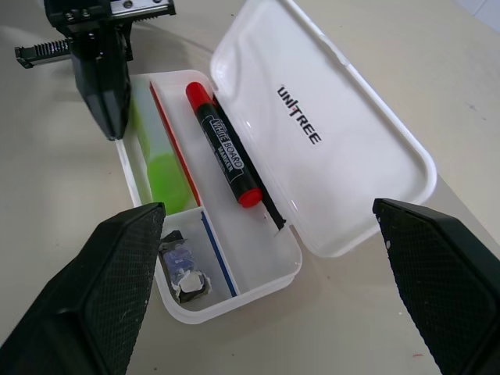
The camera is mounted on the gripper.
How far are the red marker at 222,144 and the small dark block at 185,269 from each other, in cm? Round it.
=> Approximately 9 centimeters.
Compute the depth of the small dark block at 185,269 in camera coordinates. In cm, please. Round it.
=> The small dark block at 185,269 sits about 18 centimeters away.
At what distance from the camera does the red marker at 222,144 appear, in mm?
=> Somewhere near 226 millimeters.
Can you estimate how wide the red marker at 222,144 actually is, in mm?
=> Somewhere near 16 millimeters.
